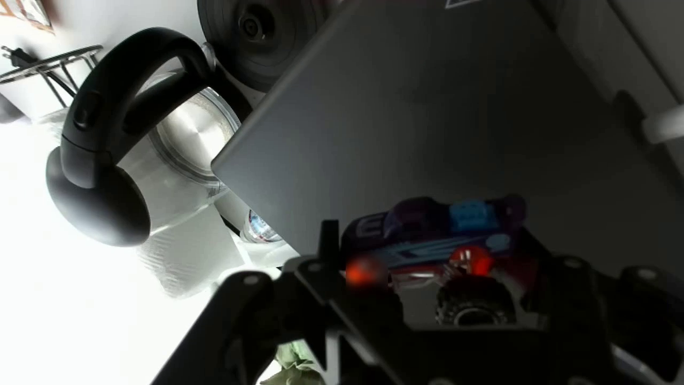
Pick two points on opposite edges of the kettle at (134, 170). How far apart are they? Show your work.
Actual size ≈ 21.5 cm
Edges: (103, 243), (190, 39)
Size in pixels = sqrt((190 - 103)^2 + (243 - 39)^2) = 222 px
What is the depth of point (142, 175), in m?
0.460
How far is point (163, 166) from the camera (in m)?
0.506
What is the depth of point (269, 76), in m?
0.411
